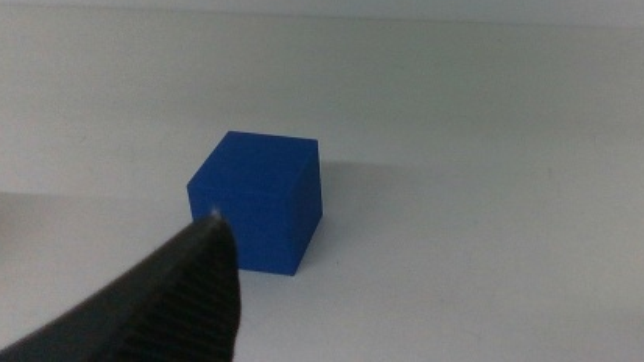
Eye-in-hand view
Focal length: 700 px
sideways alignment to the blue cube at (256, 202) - left: 3.2 inches
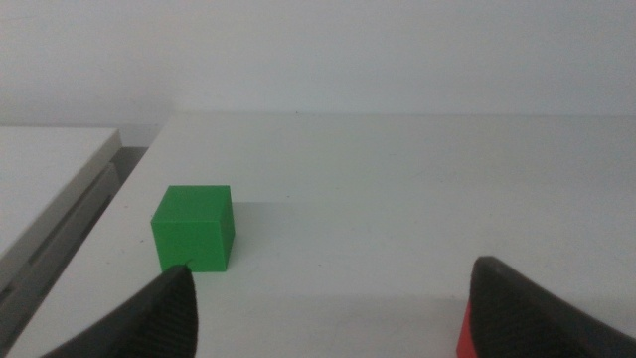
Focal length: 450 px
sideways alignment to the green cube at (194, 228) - left: 3.9 inches
